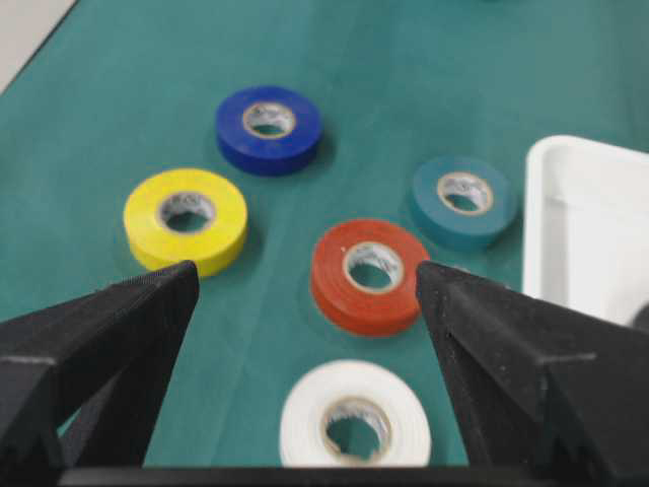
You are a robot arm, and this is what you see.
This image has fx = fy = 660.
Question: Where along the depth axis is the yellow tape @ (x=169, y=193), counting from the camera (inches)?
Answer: 15.8

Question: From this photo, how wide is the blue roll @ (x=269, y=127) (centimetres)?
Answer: 7.0

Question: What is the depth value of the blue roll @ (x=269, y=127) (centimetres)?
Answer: 46.7

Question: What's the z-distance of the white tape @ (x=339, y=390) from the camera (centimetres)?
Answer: 33.2

